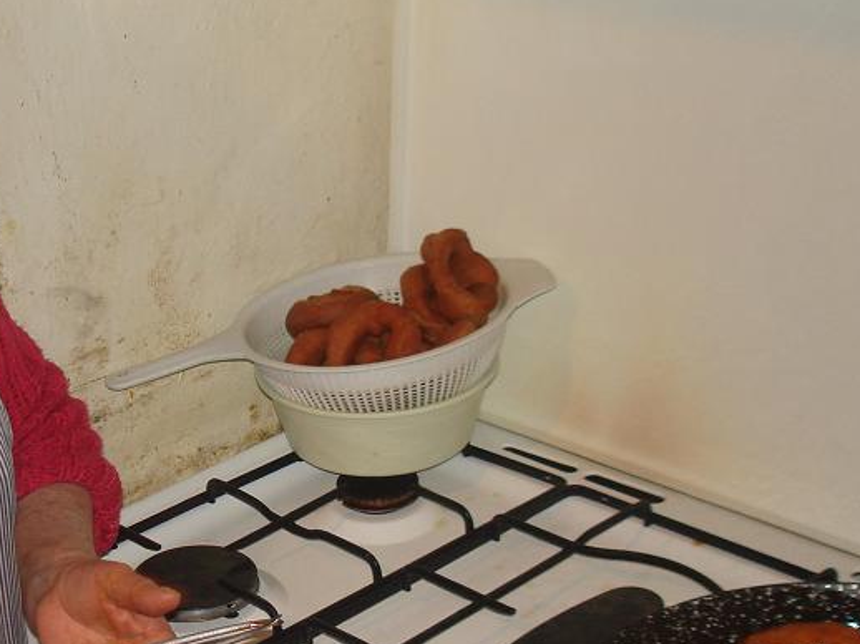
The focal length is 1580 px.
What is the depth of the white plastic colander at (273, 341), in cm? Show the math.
Edge pixels: (106, 383), (504, 341)
Physical size ≈ 33.0 cm
Apparent size = √((504 − 106)² + (383 − 341)²) = 400 px
Distance from the camera = focal length × physical size ÷ apparent size = 1580 × 33.0 ÷ 400 = 130.3 cm
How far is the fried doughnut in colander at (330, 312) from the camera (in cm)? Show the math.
Edge pixels: (285, 321), (379, 296)
Physical size ≈ 8.3 cm
Apparent size = √((379 − 285)² + (321 − 296)²) = 97 px
Distance from the camera = focal length × physical size ÷ apparent size = 1580 × 8.3 ÷ 97 = 135.2 cm
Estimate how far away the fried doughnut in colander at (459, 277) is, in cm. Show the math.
Edge pixels: (458, 228), (458, 323)
Physical size ≈ 8.1 cm
Apparent size = 323 − 228 = 95 px
Distance from the camera = focal length × physical size ÷ apparent size = 1580 × 8.1 ÷ 95 = 134.7 cm
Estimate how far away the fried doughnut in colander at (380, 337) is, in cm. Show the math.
Edge pixels: (326, 341), (421, 328)
Physical size ≈ 7.9 cm
Apparent size = √((421 − 326)² + (341 − 328)²) = 96 px
Distance from the camera = focal length × physical size ÷ apparent size = 1580 × 7.9 ÷ 96 = 130.0 cm
